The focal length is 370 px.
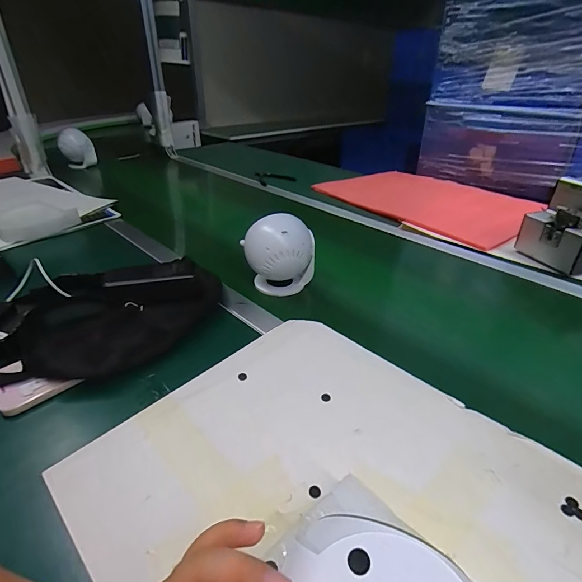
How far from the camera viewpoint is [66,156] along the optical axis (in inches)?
49.83

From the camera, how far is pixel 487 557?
281mm

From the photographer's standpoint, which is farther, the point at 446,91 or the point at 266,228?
the point at 446,91

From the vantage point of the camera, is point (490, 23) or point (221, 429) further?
point (490, 23)

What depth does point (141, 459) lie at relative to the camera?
0.347 meters

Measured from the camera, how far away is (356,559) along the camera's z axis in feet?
0.546

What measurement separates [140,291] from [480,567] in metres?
0.487

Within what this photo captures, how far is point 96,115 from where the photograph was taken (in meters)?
2.292

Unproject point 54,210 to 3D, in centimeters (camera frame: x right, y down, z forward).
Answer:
(-50.8, -17.4, 78.6)

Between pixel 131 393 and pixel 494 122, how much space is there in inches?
44.27

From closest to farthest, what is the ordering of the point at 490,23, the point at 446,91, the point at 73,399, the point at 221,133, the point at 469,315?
1. the point at 73,399
2. the point at 490,23
3. the point at 446,91
4. the point at 469,315
5. the point at 221,133

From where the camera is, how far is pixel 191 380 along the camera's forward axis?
0.434 meters

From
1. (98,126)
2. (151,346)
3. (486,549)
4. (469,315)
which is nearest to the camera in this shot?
(486,549)

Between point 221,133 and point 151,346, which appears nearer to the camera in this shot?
point 151,346

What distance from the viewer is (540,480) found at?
33.2 centimetres

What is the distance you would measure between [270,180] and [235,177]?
143 millimetres

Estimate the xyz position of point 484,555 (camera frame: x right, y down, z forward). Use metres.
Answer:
(0.150, 0.204, 0.283)

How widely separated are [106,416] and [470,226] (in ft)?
2.679

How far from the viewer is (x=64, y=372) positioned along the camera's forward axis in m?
0.426

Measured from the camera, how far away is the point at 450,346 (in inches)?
52.68

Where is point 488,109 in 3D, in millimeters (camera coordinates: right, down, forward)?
(550, -504, 1019)

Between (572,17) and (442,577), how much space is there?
3.779 feet
